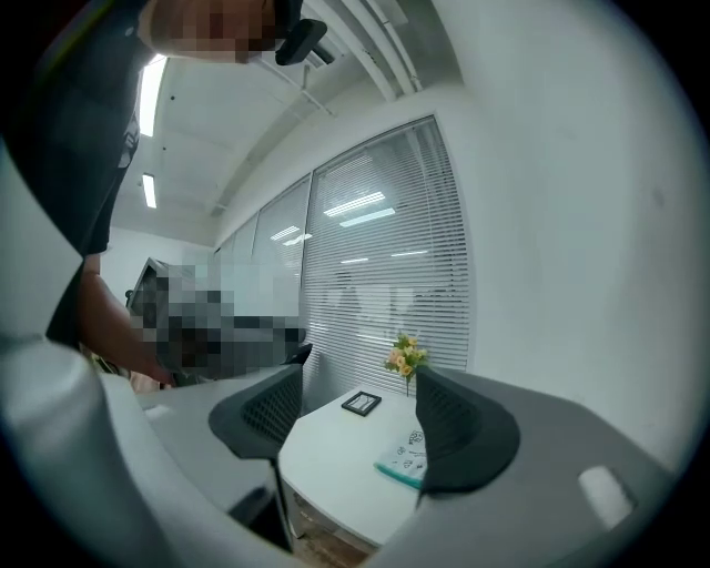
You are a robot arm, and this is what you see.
**Find the distance between the spot at pixel 338,313 and the spot at pixel 211,203. (Unit: inches)**
195 inches

**If I'm looking through this camera, how far away is the spot at pixel 454,146? (Unit: inches)**
28 inches

**Quick one: the spot at pixel 308,320 or the spot at pixel 421,395, which is farther out from the camera?**
The spot at pixel 308,320

**which one is more distant the spot at pixel 474,328 or the spot at pixel 211,203**
The spot at pixel 211,203

**Looking at this photo, what's the depth of the spot at pixel 338,313? (Unit: inches)**
41 inches

**What's the straight distance from the spot at pixel 488,189 over to the spot at pixel 421,395? (Unit: inches)**
37 inches

